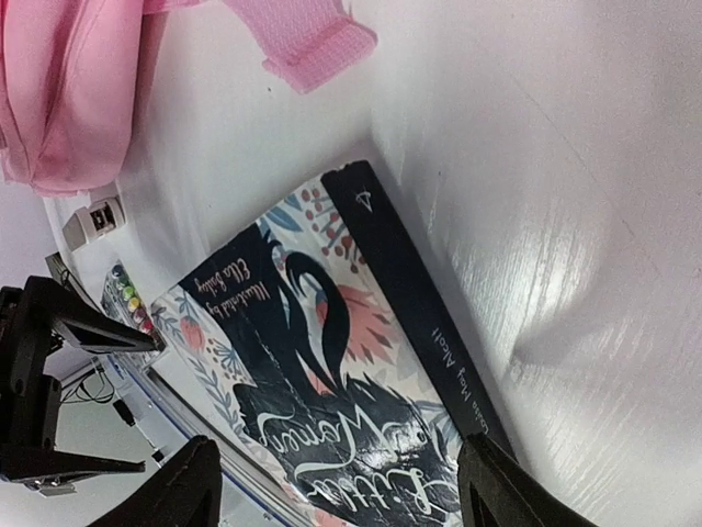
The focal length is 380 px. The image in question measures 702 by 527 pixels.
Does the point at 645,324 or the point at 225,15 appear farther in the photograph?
the point at 225,15

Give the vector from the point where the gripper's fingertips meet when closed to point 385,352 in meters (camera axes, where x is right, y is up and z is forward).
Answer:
(0.010, 0.026, 0.011)

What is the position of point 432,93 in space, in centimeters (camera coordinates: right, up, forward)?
(2.3, 4.3, 8.7)

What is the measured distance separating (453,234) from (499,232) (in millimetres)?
14

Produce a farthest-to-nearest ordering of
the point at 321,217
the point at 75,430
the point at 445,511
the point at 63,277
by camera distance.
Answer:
1. the point at 75,430
2. the point at 63,277
3. the point at 445,511
4. the point at 321,217

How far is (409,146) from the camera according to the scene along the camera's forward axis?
0.098 meters

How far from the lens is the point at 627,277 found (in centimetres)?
7.3

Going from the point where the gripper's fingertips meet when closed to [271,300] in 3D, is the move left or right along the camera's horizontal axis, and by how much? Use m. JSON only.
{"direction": "left", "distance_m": 0.026}

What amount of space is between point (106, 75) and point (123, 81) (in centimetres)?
1.0

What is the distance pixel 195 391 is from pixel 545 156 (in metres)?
0.351

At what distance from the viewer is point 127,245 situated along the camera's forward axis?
0.287m

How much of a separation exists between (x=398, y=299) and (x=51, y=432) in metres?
0.236

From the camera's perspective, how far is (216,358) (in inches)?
6.32

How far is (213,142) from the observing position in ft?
0.497

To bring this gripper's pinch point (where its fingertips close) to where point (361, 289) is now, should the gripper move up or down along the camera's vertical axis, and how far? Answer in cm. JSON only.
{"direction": "up", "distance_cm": 4.5}

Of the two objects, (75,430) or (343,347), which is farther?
(75,430)

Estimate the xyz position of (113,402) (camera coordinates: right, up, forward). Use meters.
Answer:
(-0.623, -0.373, 0.851)

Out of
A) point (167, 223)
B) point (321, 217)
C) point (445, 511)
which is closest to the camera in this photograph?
point (321, 217)

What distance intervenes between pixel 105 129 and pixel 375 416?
19.6cm

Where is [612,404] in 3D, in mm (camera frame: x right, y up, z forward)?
(79, -41, 87)

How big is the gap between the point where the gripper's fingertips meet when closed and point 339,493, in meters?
0.083

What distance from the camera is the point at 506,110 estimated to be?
78 millimetres

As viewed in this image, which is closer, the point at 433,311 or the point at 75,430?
the point at 433,311

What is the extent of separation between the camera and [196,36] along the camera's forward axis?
13.1 cm

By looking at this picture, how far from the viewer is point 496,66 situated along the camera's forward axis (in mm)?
74

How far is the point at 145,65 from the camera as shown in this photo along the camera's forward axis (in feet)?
0.536

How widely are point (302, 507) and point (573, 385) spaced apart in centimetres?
16.7
